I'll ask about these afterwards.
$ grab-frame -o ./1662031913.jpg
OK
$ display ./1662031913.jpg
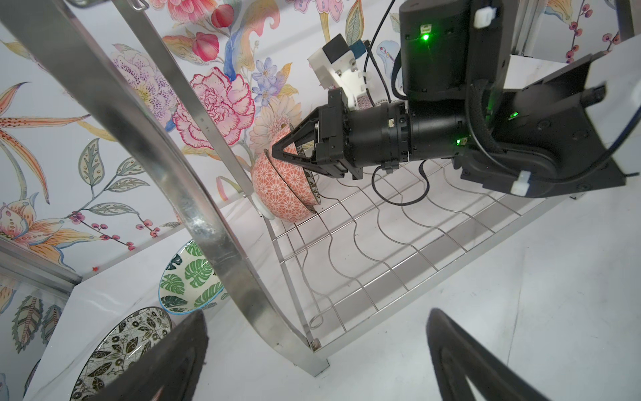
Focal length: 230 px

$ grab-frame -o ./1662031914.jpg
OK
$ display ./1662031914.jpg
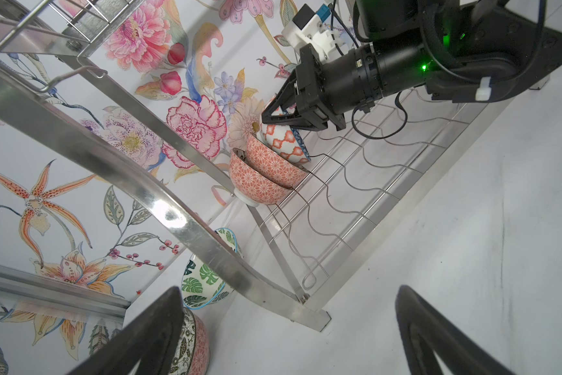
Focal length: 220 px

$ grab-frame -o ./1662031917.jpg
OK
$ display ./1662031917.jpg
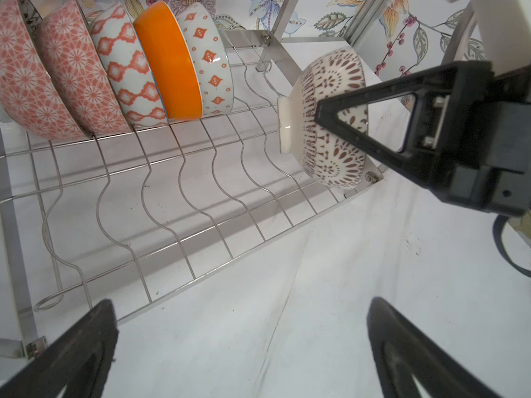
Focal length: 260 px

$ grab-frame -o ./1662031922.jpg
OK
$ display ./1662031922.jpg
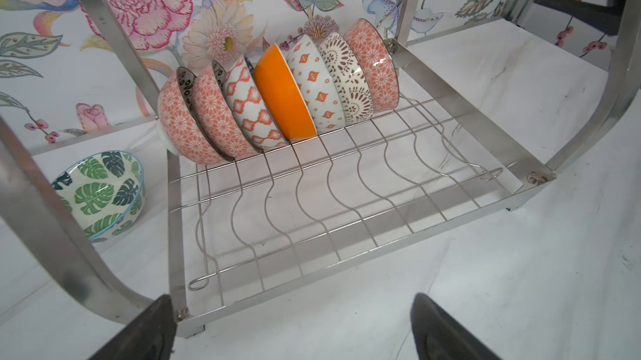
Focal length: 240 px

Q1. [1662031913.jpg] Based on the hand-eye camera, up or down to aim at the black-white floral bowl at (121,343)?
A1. Move down in the image.

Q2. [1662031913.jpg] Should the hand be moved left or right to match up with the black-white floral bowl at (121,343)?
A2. Hmm, left.

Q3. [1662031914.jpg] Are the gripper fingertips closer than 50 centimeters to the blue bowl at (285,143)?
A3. Yes

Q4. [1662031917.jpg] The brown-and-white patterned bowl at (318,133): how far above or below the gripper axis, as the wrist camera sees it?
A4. Looks like 2.9 centimeters up.

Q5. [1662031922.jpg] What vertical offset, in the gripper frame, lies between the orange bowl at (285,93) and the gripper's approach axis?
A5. Go 4.3 centimeters up.

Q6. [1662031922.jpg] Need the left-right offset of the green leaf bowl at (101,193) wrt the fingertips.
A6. 26.4 centimeters to the left or so.

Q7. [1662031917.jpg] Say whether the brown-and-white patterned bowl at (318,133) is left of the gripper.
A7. No

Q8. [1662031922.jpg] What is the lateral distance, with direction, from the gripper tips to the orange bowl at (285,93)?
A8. Probably 0.9 centimeters to the left.

